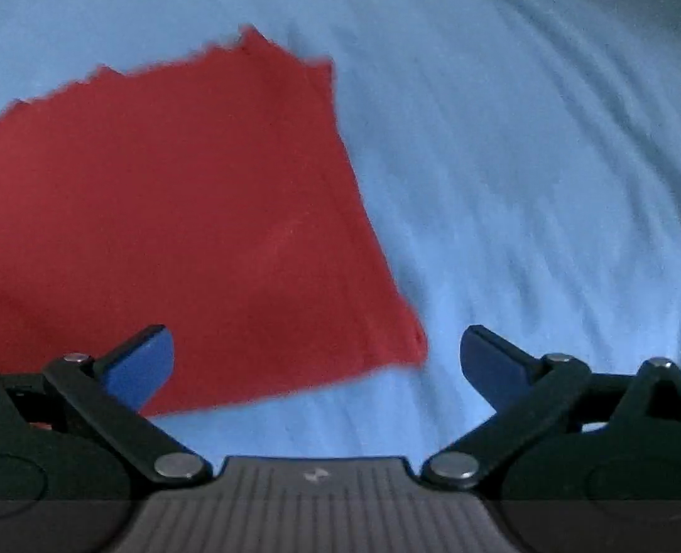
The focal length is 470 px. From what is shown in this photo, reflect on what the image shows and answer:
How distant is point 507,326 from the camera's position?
179mm

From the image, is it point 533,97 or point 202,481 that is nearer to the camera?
point 202,481

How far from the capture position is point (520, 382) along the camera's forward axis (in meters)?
0.096

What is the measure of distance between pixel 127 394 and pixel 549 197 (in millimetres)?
198

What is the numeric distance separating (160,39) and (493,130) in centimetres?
25.3

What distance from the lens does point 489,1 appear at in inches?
11.70

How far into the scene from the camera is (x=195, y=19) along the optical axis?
0.318 meters

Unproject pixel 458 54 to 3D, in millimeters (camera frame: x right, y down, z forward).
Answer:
(77, -140, 268)

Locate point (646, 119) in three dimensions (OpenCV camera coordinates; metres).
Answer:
(0.192, -0.092, 0.232)

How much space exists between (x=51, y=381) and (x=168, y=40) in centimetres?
31.0

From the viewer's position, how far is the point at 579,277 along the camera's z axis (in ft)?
0.615

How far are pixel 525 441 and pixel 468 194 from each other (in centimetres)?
16.2

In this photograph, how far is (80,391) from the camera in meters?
0.076

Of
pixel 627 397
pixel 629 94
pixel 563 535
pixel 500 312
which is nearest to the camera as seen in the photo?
pixel 563 535

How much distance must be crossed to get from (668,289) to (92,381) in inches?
8.89

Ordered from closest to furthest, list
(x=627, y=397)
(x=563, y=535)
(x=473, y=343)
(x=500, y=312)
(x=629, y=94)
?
1. (x=563, y=535)
2. (x=627, y=397)
3. (x=473, y=343)
4. (x=500, y=312)
5. (x=629, y=94)

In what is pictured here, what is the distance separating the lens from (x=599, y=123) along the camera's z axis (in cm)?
23.3

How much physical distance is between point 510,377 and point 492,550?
6.0 centimetres

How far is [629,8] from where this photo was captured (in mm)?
280

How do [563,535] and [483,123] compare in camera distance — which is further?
[483,123]

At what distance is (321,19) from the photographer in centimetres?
29.9

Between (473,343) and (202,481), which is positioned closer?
(202,481)

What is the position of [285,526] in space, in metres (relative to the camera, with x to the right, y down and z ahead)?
(-0.006, 0.030, 0.049)
